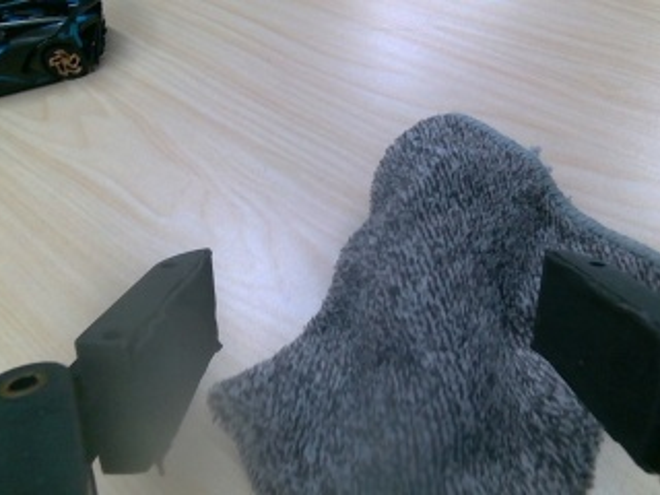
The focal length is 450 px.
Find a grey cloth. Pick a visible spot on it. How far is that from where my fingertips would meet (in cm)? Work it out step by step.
Where the fingertips would meet: pixel (373, 273), depth ~ 11.2 cm
Grey cloth: pixel (409, 401), depth ~ 11.4 cm
Ahead = object depth - fingertip depth = 11.4 - 11.2 = 0.2 cm
Right of the fingertips ~ 0.9 cm
Down from the fingertips ~ 3.3 cm
Total distance = sqrt(ahead**2 + right**2 + down**2) = sqrt(0.2**2 + 0.9**2 + 3.3**2) = 3.4 cm
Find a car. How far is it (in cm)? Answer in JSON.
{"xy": [3, 46], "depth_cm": 25.1}
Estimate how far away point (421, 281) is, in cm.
12.9
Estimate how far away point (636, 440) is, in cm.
7.0
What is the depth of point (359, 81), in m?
0.247
